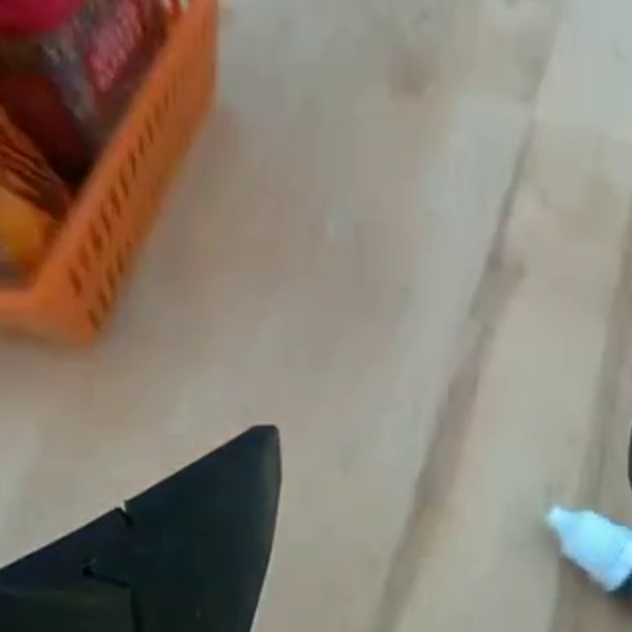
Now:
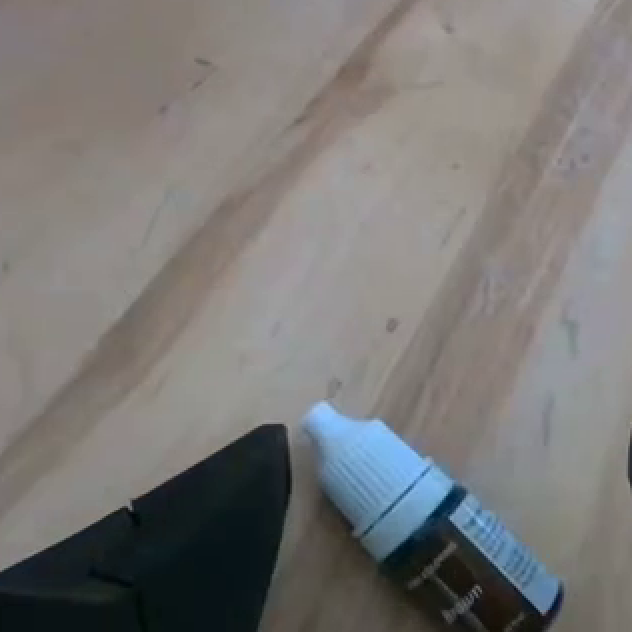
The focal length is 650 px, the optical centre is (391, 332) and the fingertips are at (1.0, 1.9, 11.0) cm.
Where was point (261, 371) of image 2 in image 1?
[508, 492]
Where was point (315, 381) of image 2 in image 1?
[539, 490]
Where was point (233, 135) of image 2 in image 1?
[440, 337]
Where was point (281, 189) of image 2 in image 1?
[479, 362]
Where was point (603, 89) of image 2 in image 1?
out of view
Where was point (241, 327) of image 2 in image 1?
[487, 463]
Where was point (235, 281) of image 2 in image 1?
[476, 438]
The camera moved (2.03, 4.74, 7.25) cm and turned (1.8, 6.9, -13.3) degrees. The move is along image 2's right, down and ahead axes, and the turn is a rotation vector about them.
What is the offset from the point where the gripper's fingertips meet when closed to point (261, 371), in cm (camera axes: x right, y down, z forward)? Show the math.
Match in image 1: (508, 492)
Lens distortion: small
With the camera's turn undone = (508, 492) rotated by (-1.8, -6.9, 13.3) degrees = (388, 525)
Shift in y = 525 − 371 = 154 px
Pixels from centre = 525 − 332 = 193 px
Depth = (focal length × move down − pixels from centre × move ahead) ÷ shift = (650 × 4.74 − 193 × 7.25) ÷ 154 = (3081 − 1399.25) ÷ 154 = 1681.75 ÷ 154 = 10.9 cm
Right of the camera = (x − centre x) × depth ÷ focal length = (261 − 391) × 10.9 ÷ 650 = -2.2 cm
Down from the camera = (y − centre y) × depth ÷ focal length = (371 − 332) × 10.9 ÷ 650 = 0.7 cm
Offset = (right, down, depth) − fingertips = (-2.2, 0.7, 10.9) − (1.0, 1.9, 11.0) = (-3.2, -1.2, -0.1) cm
Between the fingers? maybe
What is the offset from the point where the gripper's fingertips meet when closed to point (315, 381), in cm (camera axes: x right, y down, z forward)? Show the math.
Match in image 1: (539, 490)
Lens distortion: small
With the camera's turn undone = (539, 490) rotated by (-1.8, -6.9, 13.3) degrees = (418, 530)
Shift in y = 530 − 381 = 149 px
Pixels from centre = 530 − 332 = 198 px
Depth = (focal length × move down − pixels from centre × move ahead) ÷ shift = (650 × 4.74 − 198 × 7.25) ÷ 149 = (3081 − 1435.5) ÷ 149 = 1645.5 ÷ 149 = 11.0 cm
Right of the camera = (x − centre x) × depth ÷ focal length = (315 − 391) × 11.0 ÷ 650 = -1.3 cm
Down from the camera = (y − centre y) × depth ÷ focal length = (381 − 332) × 11.0 ÷ 650 = 0.8 cm
Offset = (right, down, depth) − fingertips = (-1.3, 0.8, 11.0) − (1.0, 1.9, 11.0) = (-2.3, -1.1, 0.0) cm
Between the fingers? maybe
